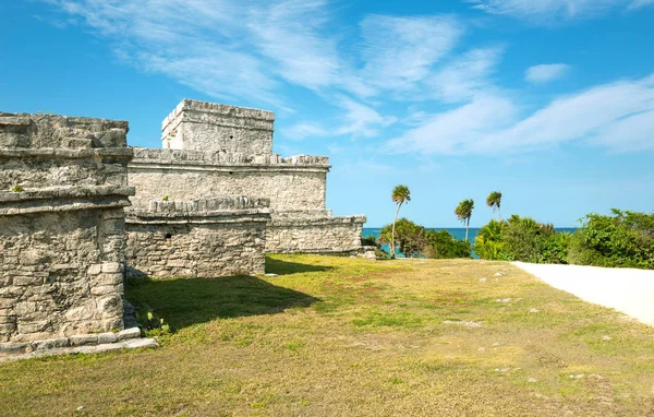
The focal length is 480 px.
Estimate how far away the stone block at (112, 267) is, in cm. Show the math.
Opposite edges: (101, 267), (124, 267)
Physical size ~ 32.3 cm
Size in pixels = 124 - 101 = 23 px
Depth = focal length * physical size / size in pixels = 480 * 32.3 / 23 = 674.1 cm
